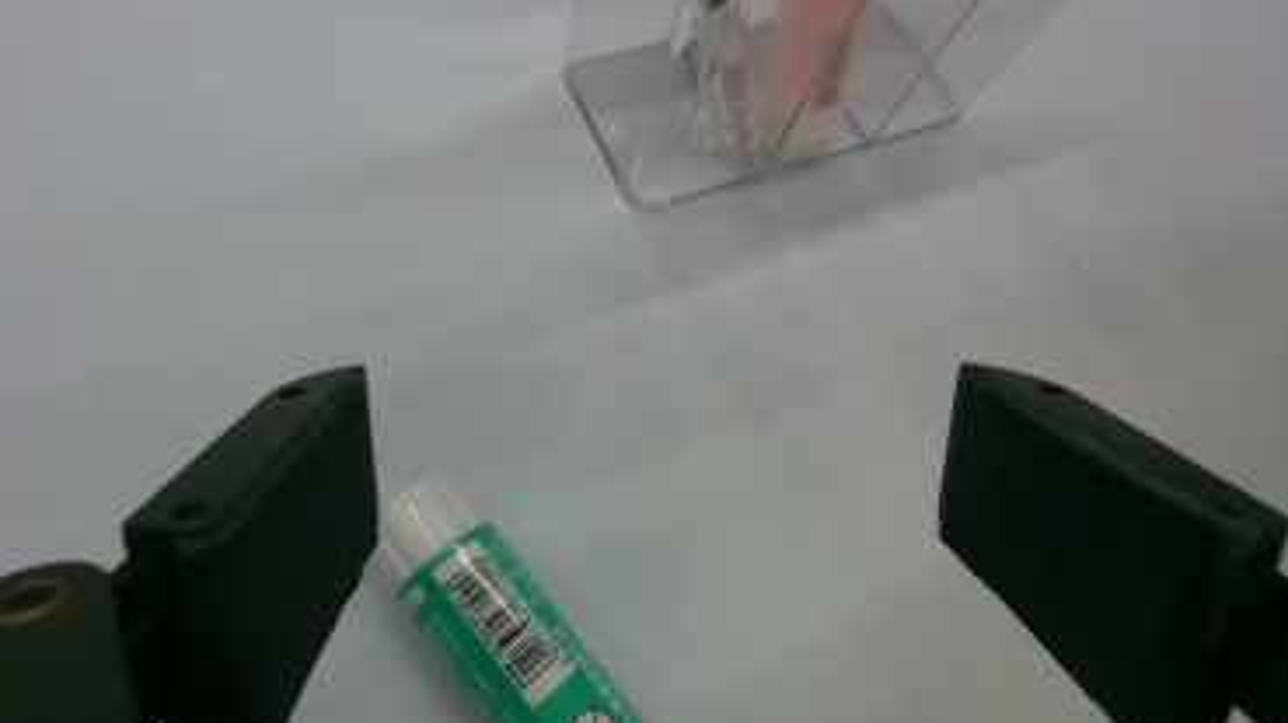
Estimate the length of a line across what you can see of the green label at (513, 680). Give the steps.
True size ≈ 2.2 cm
Endpoints: (479, 707), (574, 635)
Size in the image = √((574 - 479)² + (707 - 635)²) = 119 px
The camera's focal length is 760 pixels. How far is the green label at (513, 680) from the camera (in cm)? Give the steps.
Distance from the camera = focal length × true size / size in the image = 760 × 2.2 / 119 = 14.1 cm
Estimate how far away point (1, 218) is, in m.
0.189
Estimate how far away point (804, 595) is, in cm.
18.3
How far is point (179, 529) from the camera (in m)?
0.064
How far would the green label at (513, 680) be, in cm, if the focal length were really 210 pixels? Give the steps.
Distance from the camera = focal length × true size / size in the image = 210 × 2.2 / 119 = 3.9 cm
